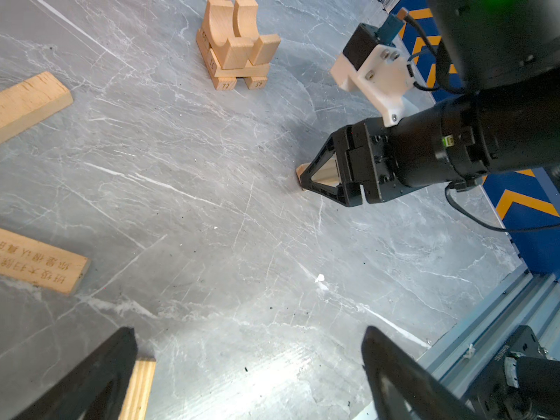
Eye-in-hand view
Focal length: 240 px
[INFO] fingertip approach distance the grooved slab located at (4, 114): 13 cm.
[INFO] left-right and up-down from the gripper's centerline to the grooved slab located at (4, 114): 19 cm left / 6 cm up.
